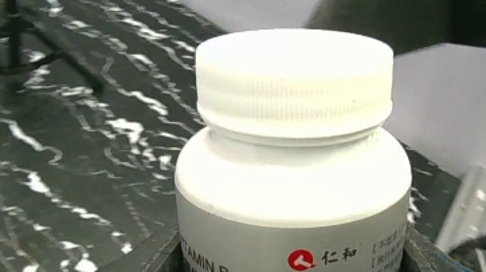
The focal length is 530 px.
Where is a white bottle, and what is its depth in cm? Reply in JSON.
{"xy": [292, 181], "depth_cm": 9.6}
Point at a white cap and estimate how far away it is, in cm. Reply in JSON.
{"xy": [277, 83], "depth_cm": 8.9}
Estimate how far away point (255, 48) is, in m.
0.100
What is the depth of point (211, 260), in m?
0.102
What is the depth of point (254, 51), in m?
0.098
